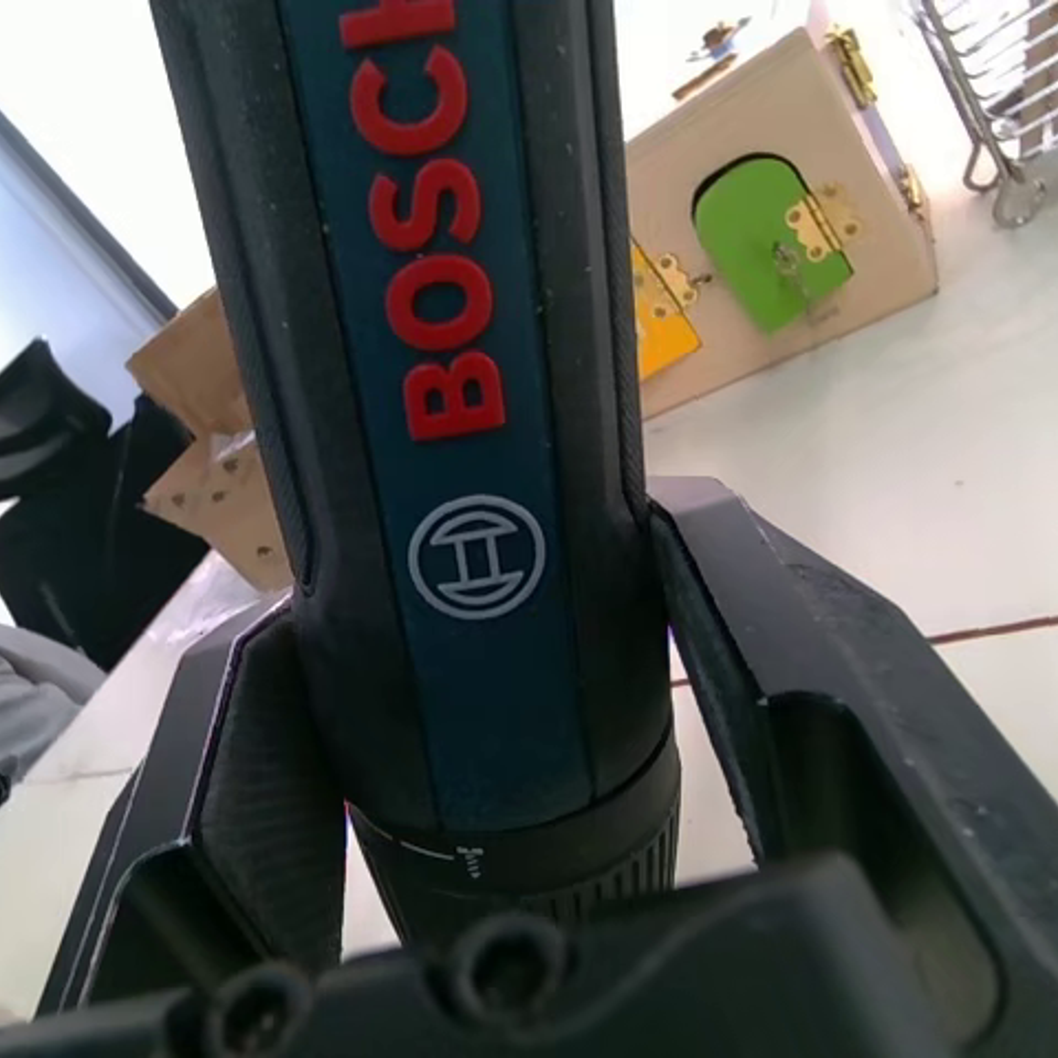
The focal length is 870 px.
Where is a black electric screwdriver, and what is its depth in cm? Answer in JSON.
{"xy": [406, 164], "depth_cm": 5.9}
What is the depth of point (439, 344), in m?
0.062
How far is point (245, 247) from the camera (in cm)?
6.3
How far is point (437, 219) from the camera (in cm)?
6.0
